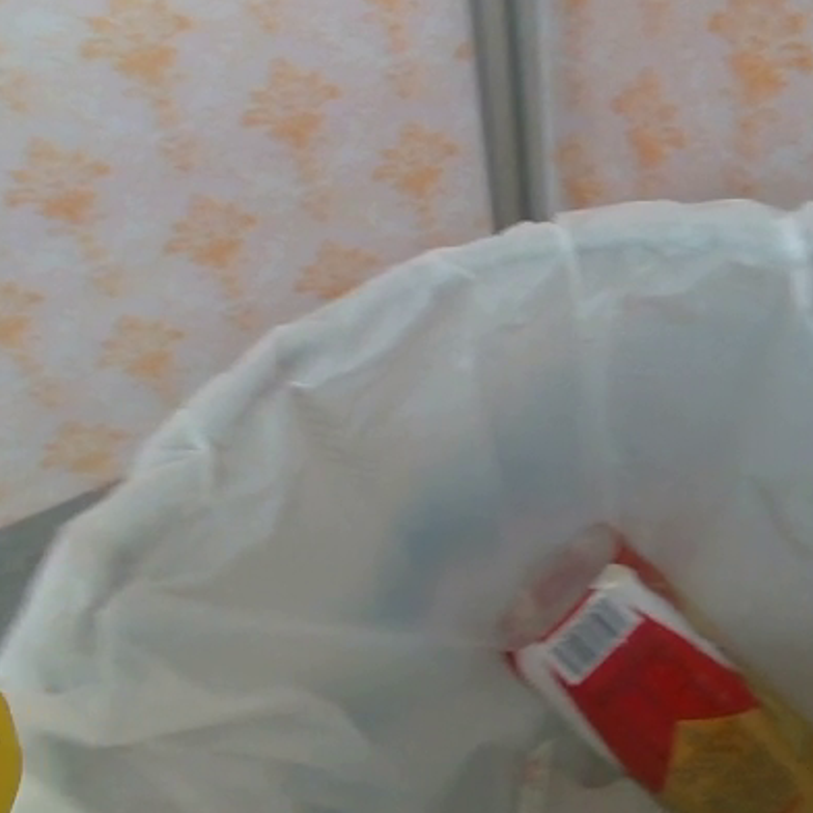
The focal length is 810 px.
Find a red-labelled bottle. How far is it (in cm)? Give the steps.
Location: (637, 689)
Edge pixels: (630, 775), (737, 668)
Apparent span = √((737 − 630)² + (775 − 668)²) = 151 px
True span ≈ 5.3 cm
Distance from the camera = focal length × true span ÷ apparent span = 810 × 5.3 ÷ 151 = 28.4 cm
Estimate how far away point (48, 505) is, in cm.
60.0
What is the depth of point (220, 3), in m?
0.437
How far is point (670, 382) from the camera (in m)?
0.266
